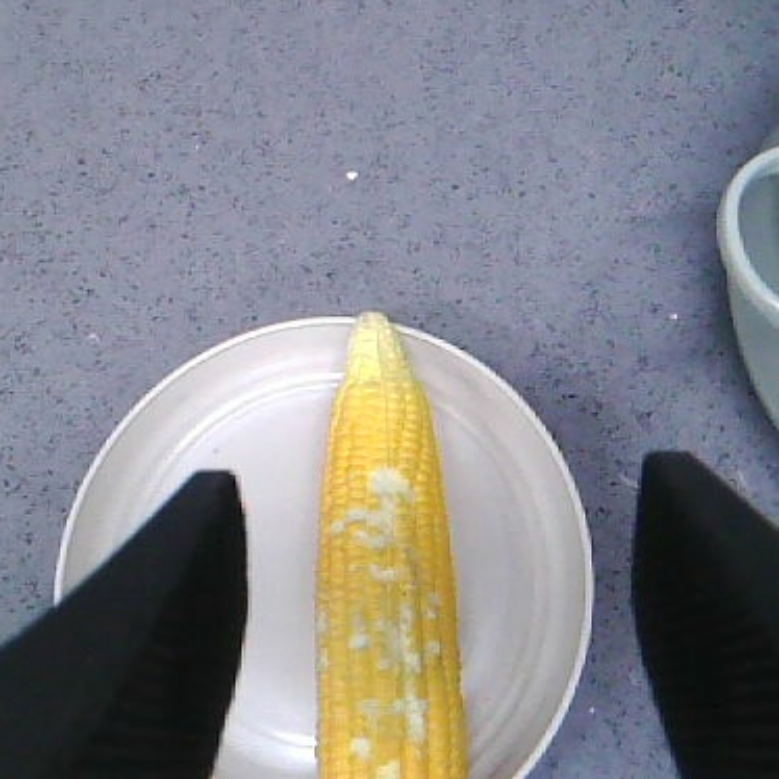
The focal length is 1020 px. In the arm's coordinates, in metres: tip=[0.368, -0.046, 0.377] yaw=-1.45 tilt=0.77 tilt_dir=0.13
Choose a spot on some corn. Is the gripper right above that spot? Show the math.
Corn: at (390, 667)
Spot straight below the gripper: (423, 644)
Error right in the image ≈ -0.011 m
Error up in the image ≈ -0.008 m
Image right, in the arm's axes = (cos(yaw), sin(yaw)) = (cos(-1.45), sin(-1.45)) = (0.121, -0.993)
Image up, in the arm's axes = (-sin(yaw), cos(yaw)) = (0.993, 0.121)
Move = error right × image right + error up × image up = -0.011 × (0.121, -0.993) + (-0.008) × (0.993, 0.121) = (-0.009, 0.010) m
Goal = tip + move = (0.368, -0.046) + (-0.009, 0.010) = (0.359, -0.036) m
Length of the move = √((-0.009)² + 0.010²) = 0.013 m
Lined up (within 0.02 m)? 0.013 < 0.02, so yes
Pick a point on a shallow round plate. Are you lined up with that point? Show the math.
Shallow round plate: at (246, 409)
Spot straight below the gripper: (423, 644)
Error right in the image ≈ -0.074 m
Error up in the image ≈ 0.091 m
Image right, in the arm's axes = (cos(yaw), sin(yaw)) = (cos(-1.45), sin(-1.45)) = (0.121, -0.993)
Image up, in the arm's axes = (-sin(yaw), cos(yaw)) = (0.993, 0.121)
Move = error right × image right + error up × image up = -0.074 × (0.121, -0.993) + 0.091 × (0.993, 0.121) = (0.081, 0.084) m
Goal = tip + move = (0.368, -0.046) + (0.081, 0.084) = (0.449, 0.038) m
Length of the move = √(0.081² + 0.084²) = 0.117 m
Lined up (within 0.02 m)? 0.117 ≥ 0.02, so no
